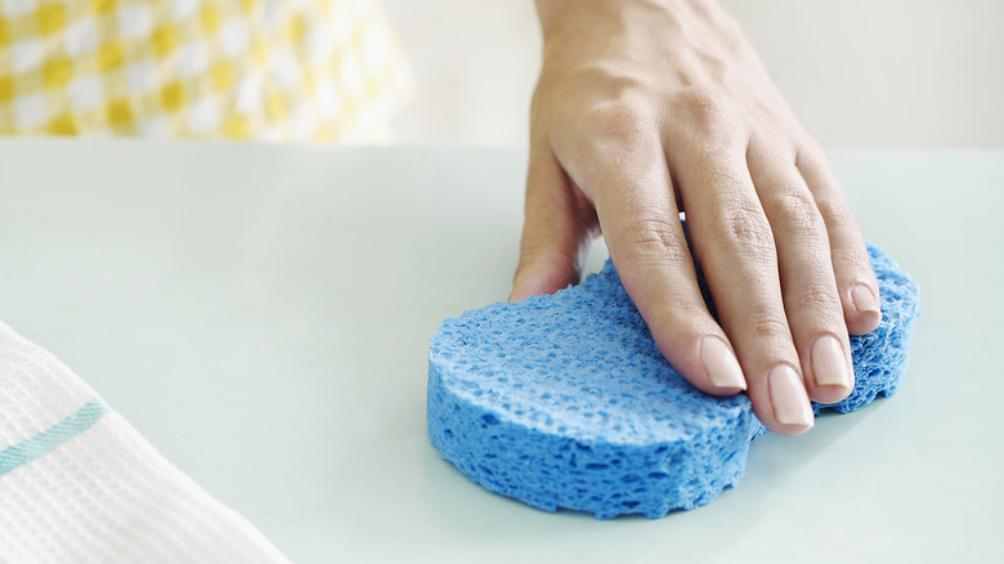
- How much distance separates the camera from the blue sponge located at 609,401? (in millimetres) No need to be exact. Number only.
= 352
